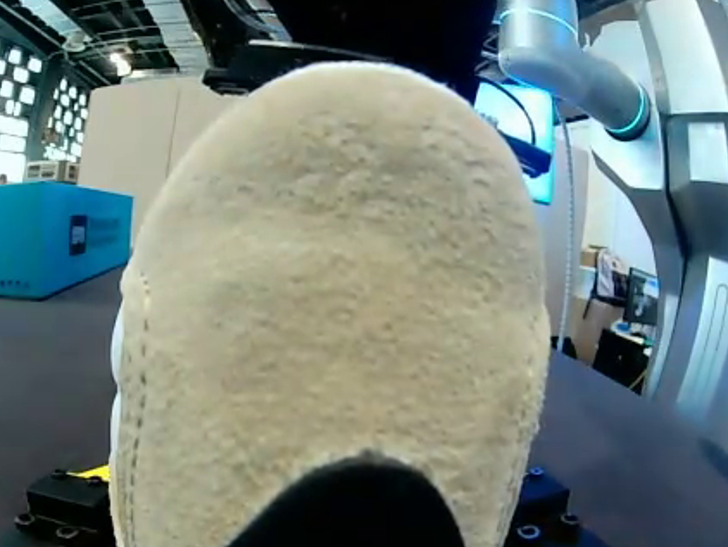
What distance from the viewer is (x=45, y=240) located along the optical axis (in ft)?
0.98

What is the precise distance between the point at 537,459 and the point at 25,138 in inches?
276.18

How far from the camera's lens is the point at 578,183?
8.618 ft

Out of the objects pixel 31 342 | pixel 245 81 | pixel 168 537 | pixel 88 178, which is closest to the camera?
pixel 168 537

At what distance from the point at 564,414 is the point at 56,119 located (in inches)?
281.13

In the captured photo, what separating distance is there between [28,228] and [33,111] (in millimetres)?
6693

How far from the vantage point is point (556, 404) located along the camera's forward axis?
0.26 m

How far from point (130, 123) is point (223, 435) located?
2776 millimetres

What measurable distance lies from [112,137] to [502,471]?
9.364 feet

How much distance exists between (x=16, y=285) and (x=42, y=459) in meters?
0.34

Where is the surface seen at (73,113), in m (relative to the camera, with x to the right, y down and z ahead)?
(-4.775, -3.036, 4.375)

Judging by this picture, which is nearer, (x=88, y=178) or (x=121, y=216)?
(x=121, y=216)

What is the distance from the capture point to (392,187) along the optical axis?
0.05 metres

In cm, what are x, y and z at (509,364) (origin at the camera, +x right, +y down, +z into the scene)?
(2.2, 1.3, 5.1)

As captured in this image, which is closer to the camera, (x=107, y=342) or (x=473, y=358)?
(x=473, y=358)

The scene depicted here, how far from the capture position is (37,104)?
3.79m

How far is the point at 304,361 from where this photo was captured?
1.70 inches

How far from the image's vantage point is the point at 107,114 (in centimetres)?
199.9

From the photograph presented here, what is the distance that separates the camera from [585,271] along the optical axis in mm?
2716

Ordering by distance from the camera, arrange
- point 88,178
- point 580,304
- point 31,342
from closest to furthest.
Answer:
1. point 31,342
2. point 88,178
3. point 580,304

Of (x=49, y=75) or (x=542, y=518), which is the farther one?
(x=49, y=75)

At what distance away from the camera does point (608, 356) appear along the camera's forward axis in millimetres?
2031

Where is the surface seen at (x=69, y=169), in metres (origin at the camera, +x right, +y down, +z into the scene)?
(-3.102, -1.272, 2.914)
